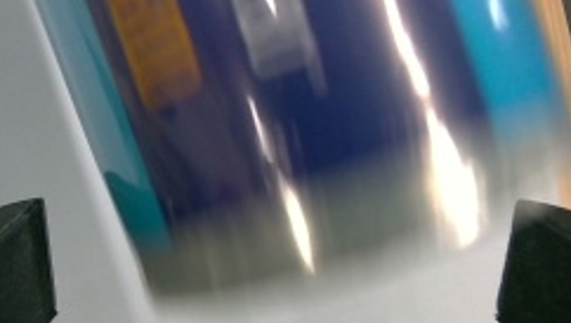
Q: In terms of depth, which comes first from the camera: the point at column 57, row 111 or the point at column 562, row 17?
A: The point at column 57, row 111
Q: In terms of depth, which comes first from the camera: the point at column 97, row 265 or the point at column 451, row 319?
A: The point at column 97, row 265
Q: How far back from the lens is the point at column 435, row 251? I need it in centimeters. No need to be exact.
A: 30 centimetres
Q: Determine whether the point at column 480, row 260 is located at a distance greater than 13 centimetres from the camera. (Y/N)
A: Y
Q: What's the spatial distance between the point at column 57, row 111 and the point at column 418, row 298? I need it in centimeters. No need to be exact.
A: 21 centimetres
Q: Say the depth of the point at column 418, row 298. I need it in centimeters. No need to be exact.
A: 29 centimetres
